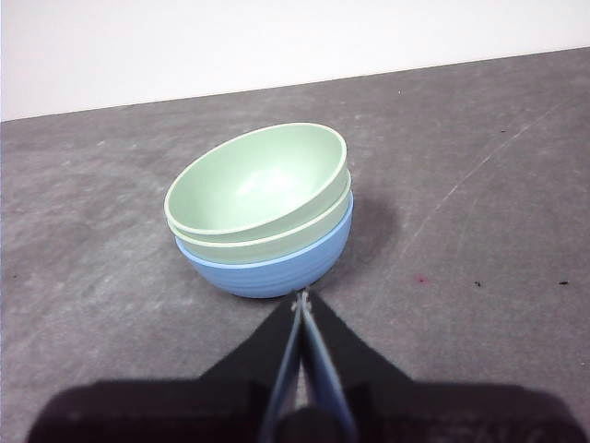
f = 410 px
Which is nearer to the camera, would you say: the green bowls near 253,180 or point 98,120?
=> The green bowls near 253,180
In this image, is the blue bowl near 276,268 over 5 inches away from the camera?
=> Yes
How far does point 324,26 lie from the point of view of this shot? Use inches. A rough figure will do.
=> Around 28 inches
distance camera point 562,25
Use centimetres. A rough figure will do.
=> Around 64 centimetres
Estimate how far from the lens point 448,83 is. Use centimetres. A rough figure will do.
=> Around 63 centimetres
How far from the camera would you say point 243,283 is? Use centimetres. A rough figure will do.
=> Around 28 centimetres
